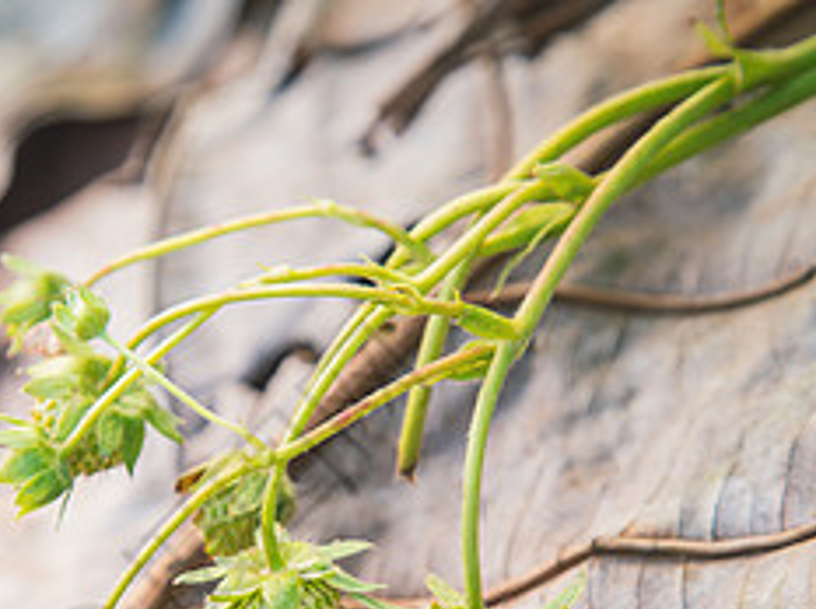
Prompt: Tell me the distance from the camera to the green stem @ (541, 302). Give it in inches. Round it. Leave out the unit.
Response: 9

